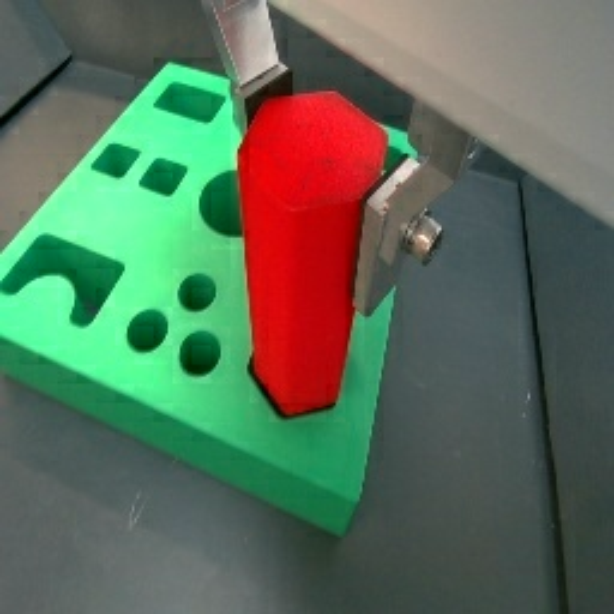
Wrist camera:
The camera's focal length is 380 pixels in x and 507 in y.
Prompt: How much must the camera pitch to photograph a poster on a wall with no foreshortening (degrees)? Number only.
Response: 52

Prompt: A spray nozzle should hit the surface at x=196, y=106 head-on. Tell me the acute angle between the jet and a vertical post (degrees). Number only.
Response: 90

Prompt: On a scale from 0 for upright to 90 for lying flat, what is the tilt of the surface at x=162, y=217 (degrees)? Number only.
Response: 90

